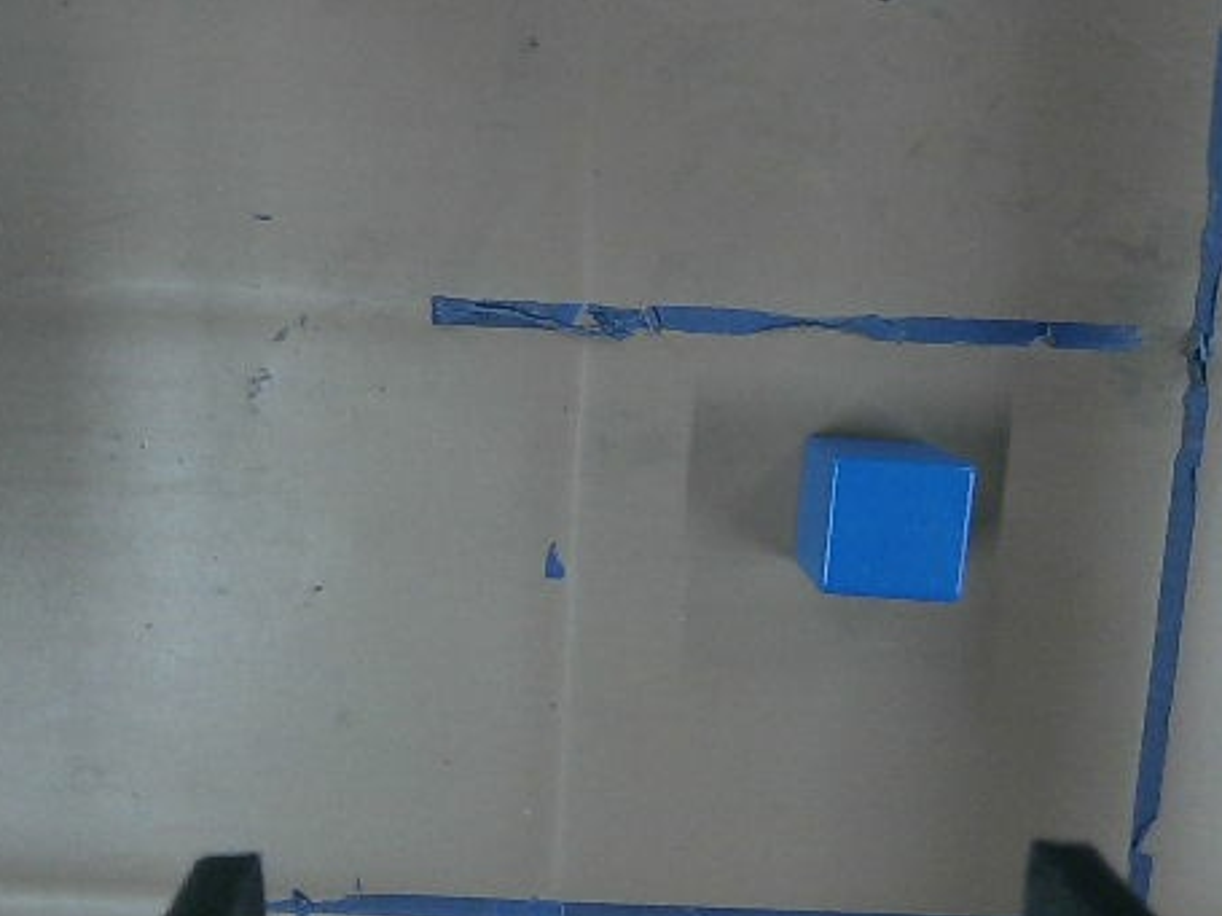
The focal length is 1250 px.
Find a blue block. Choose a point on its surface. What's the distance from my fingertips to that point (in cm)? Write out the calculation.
Where the fingertips would meet: pixel (637, 877), depth ~ 16.0 cm
Blue block: pixel (882, 514), depth ~ 42.8 cm
Ahead = object depth - fingertip depth = 42.8 - 16.0 = 26.8 cm
Right of the fingertips ~ 10.3 cm
Down from the fingertips ~ -2.8 cm
Straight-line distance = sqrt(ahead**2 + right**2 + down**2) = sqrt(26.8**2 + 10.3**2 + (-2.8)**2) = 28.8 cm
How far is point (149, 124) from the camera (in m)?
0.462
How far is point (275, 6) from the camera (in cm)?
45.6
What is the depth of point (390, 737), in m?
0.494
